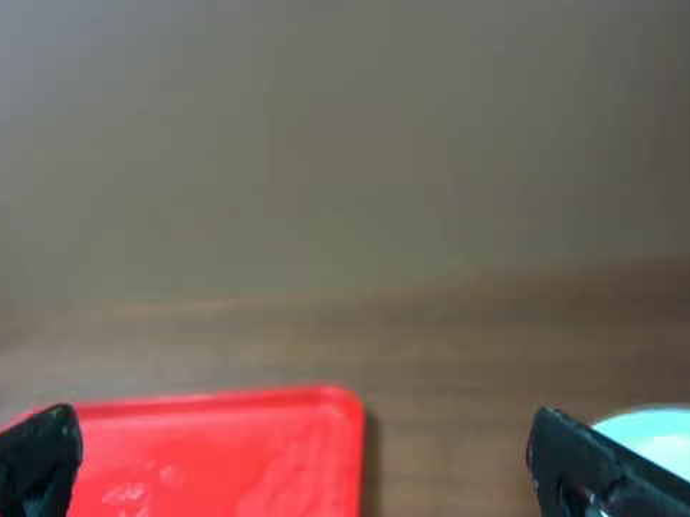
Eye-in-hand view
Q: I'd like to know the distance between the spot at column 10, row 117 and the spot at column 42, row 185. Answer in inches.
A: about 4.3 inches
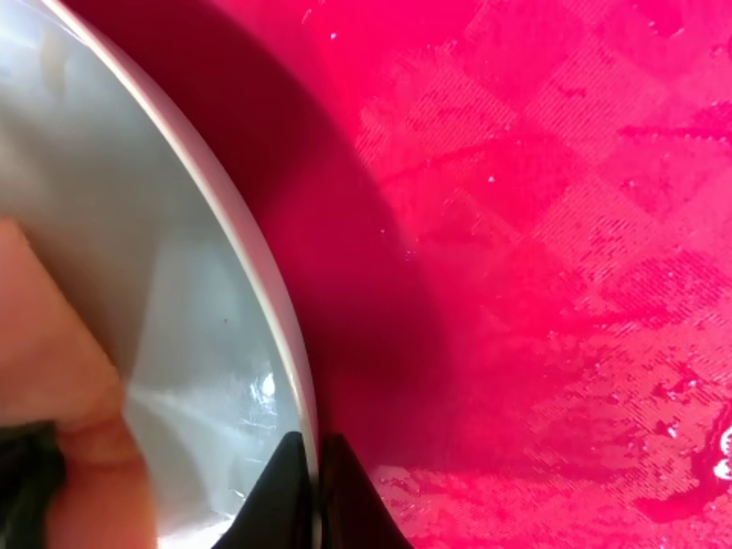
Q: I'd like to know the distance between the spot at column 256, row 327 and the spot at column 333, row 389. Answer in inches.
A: about 0.8 inches
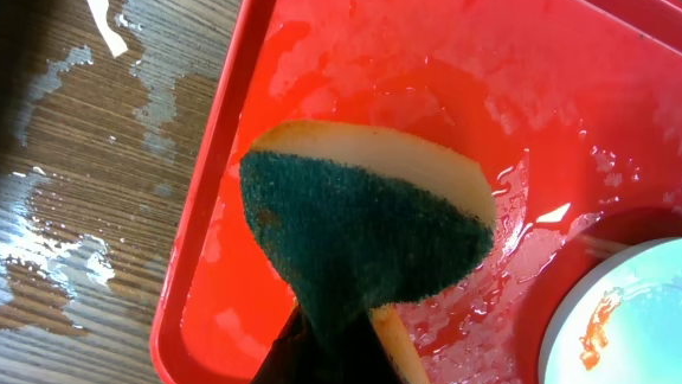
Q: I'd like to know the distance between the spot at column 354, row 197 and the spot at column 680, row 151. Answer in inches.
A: about 11.3 inches
